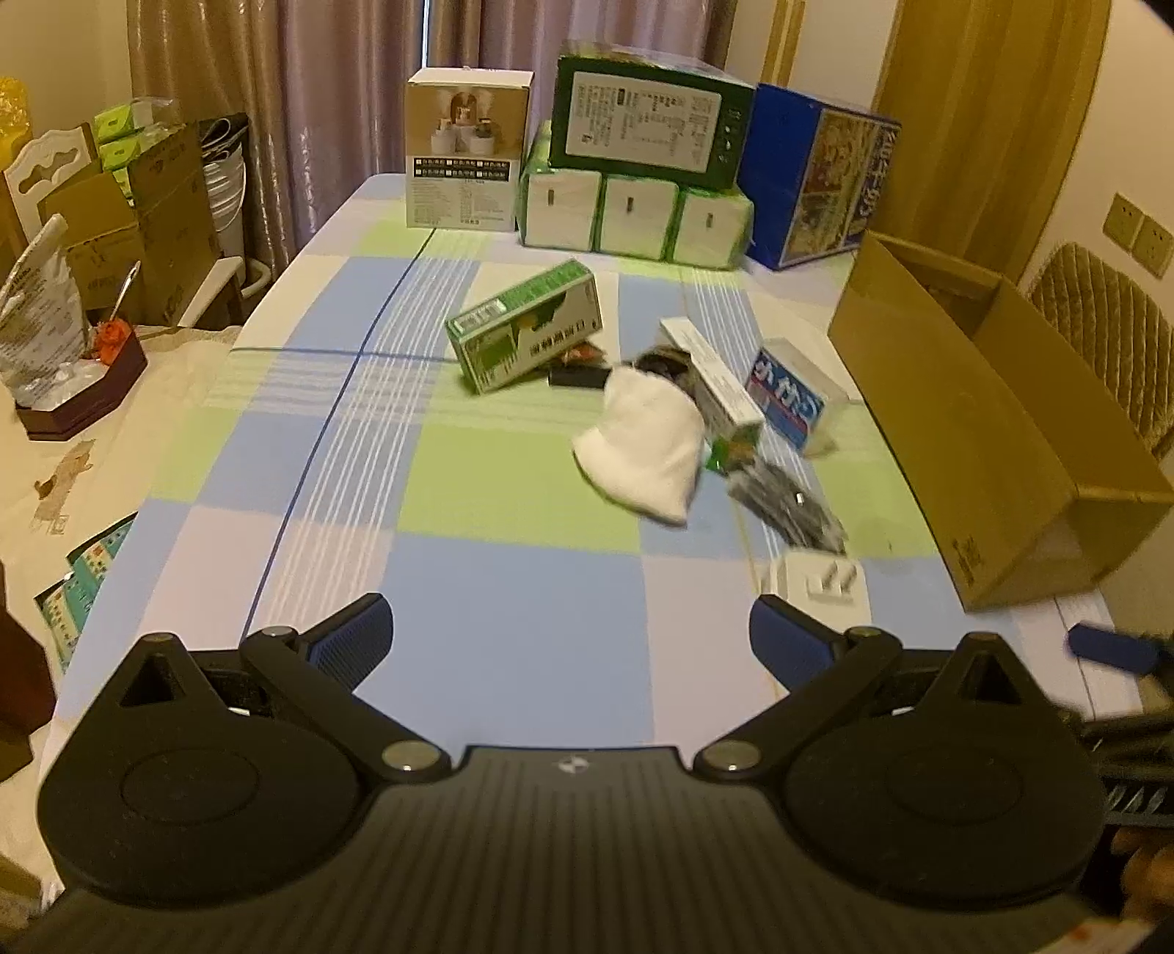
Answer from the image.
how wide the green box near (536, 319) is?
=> 6.4 cm.
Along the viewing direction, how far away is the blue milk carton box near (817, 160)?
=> 52.0 cm.
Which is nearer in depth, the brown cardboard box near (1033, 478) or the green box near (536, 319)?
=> The brown cardboard box.
